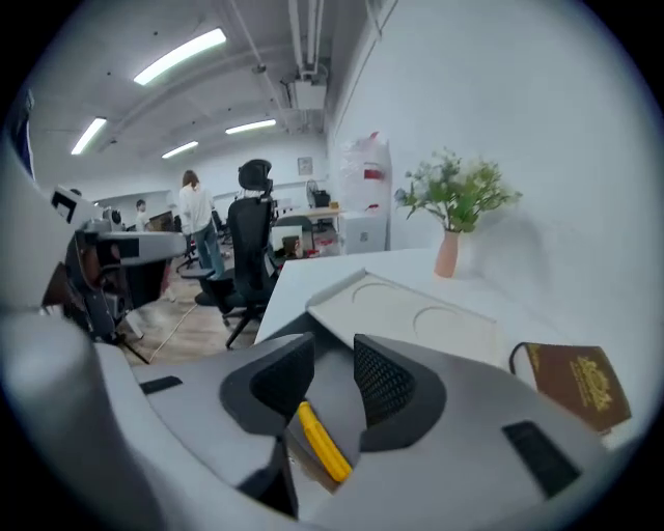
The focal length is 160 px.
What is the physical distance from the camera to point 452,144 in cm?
39.2

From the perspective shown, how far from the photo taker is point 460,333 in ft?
0.502

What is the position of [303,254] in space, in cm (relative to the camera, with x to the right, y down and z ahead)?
(-33.4, -8.4, 166.5)

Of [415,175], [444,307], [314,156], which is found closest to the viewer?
[444,307]

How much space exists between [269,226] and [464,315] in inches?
51.28

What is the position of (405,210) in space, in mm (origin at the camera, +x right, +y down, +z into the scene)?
(396, -294, 811)

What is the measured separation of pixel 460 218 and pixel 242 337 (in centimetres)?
163.8

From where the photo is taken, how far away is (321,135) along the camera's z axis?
4.277m

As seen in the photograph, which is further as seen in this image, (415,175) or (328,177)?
(328,177)

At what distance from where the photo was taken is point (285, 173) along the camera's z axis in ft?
15.460

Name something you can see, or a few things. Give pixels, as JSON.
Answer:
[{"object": "yellow handle", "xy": [321, 444]}]

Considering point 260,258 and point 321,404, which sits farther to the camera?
point 260,258

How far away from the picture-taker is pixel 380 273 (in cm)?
46.9

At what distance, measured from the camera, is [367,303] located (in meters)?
0.228

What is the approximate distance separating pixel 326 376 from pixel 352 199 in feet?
3.460

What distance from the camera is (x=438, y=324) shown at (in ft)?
0.569

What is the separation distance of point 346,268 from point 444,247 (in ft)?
1.015

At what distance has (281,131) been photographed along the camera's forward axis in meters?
4.064
